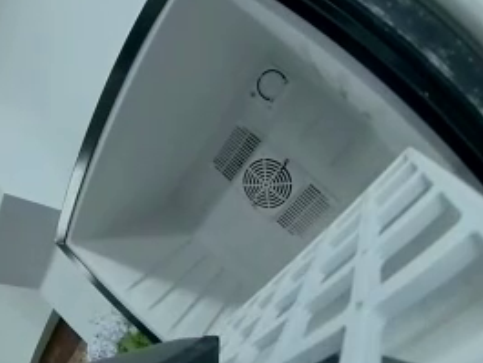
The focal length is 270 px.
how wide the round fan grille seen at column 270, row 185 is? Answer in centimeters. Probably around 7.8 cm.
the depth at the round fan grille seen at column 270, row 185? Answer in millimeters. Depth: 427 mm.
